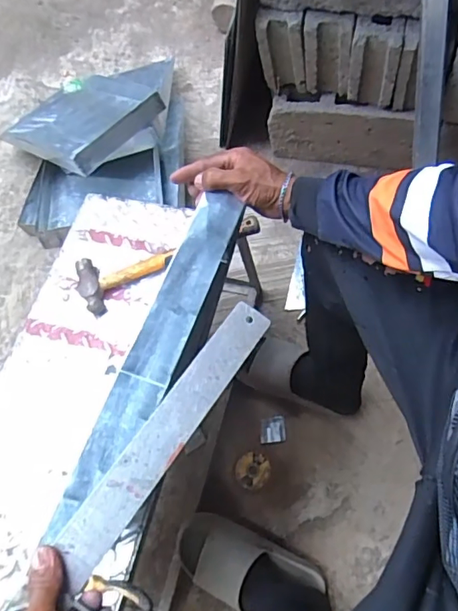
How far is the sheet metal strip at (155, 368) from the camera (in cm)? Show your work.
Endpoints: (215, 194), (53, 539)
True span ~ 39.7 cm
Span in the image = sqrt((215 - 53)**2 + (539 - 194)**2) = 381 px
Focal length ~ 490 px
Distance = focal length * true span / span in the image = 490 * 39.7 / 381 = 51.1 cm
